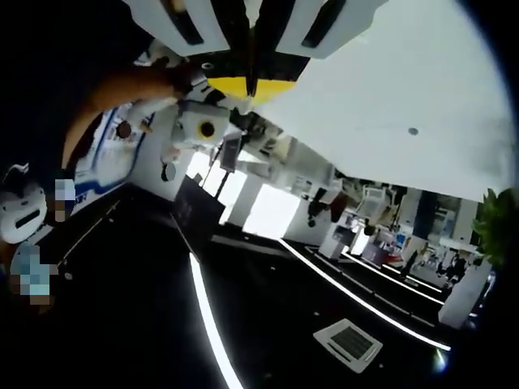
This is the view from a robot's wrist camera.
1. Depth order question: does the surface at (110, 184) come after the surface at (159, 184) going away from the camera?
No.
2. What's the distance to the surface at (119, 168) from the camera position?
3.01 m from the camera.
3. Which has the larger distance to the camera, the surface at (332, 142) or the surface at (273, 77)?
the surface at (332, 142)
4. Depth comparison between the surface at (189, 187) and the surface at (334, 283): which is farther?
The surface at (334, 283), it's more distant.
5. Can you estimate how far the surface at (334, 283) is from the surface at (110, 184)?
It comes to 5.63 m.
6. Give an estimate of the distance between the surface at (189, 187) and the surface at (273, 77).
Estimated: 1.19 m.
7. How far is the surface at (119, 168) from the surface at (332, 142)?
They're about 4.00 m apart.
